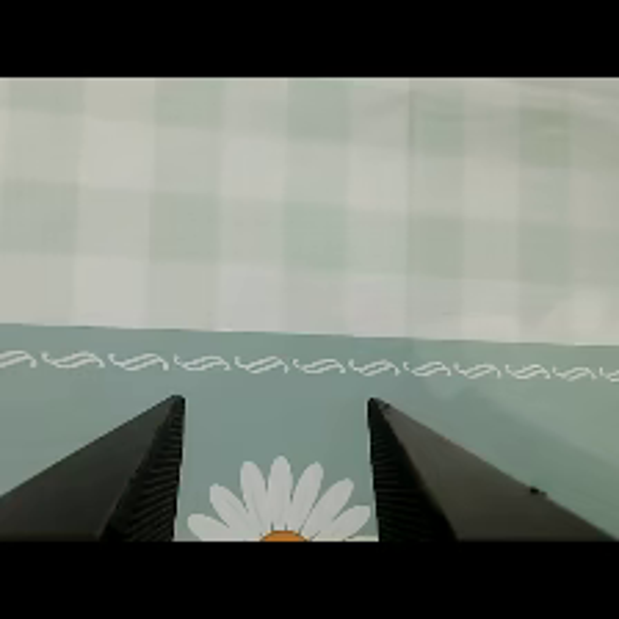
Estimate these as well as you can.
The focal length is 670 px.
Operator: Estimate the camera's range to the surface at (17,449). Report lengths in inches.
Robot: The camera is 13.8 in from the surface at (17,449).
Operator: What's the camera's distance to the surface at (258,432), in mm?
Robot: 382 mm or so.
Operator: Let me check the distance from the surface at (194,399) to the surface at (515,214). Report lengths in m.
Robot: Looks like 0.240 m.
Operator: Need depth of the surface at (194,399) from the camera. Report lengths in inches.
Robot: Approximately 14.8 in.
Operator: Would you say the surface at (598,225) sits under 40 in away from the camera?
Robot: Yes
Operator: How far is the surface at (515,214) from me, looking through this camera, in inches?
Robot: Roughly 17.1 in from the viewpoint.
